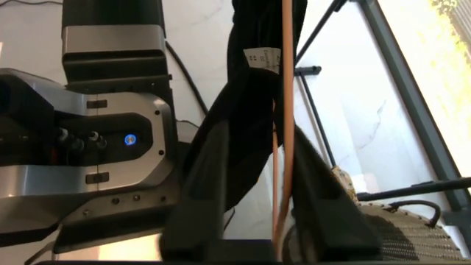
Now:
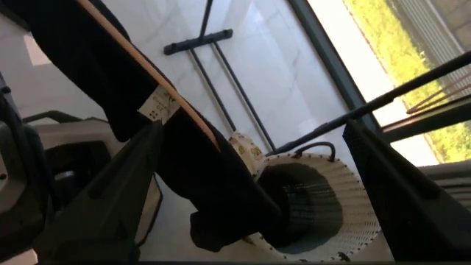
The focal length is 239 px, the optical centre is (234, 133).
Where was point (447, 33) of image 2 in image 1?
out of view
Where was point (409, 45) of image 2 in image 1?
out of view
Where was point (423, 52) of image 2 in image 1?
out of view
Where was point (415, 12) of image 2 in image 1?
out of view
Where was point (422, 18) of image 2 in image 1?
out of view
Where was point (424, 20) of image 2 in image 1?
out of view
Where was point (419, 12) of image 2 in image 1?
out of view
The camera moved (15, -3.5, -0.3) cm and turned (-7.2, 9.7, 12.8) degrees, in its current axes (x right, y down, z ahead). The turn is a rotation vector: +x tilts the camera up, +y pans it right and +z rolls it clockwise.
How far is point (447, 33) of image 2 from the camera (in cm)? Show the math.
In image 1: out of view, so can't triangulate
Depth ≈ 159.1 cm
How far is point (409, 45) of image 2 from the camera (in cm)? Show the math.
In image 1: out of view, so can't triangulate
Depth ≈ 177.8 cm
